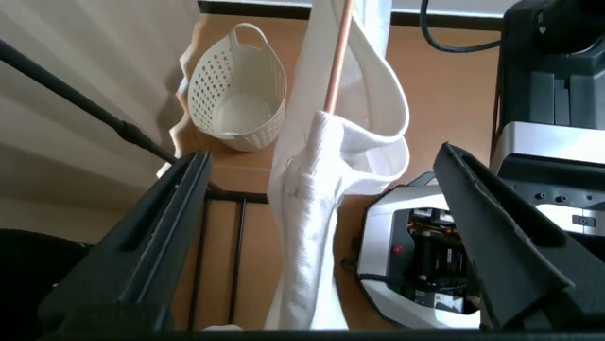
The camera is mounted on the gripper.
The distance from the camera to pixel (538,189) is 17.2 in.
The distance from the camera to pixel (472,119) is 55.0 in.
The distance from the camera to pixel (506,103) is 18.0 in.
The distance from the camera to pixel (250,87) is 55.5 in.
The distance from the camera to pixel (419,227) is 45.3 in.
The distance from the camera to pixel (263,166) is 54.8 in.
